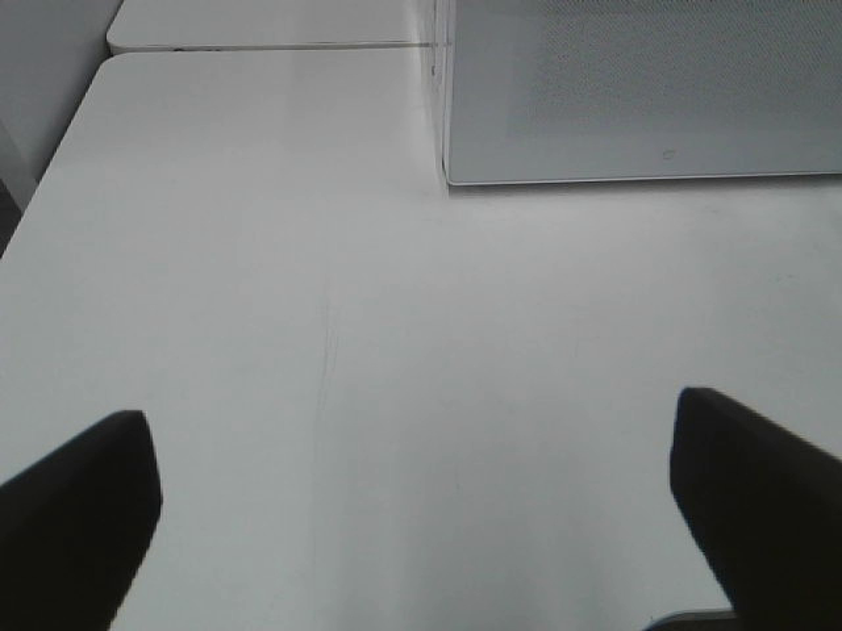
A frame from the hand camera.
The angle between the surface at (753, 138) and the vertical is 2°.
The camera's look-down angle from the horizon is 51°.
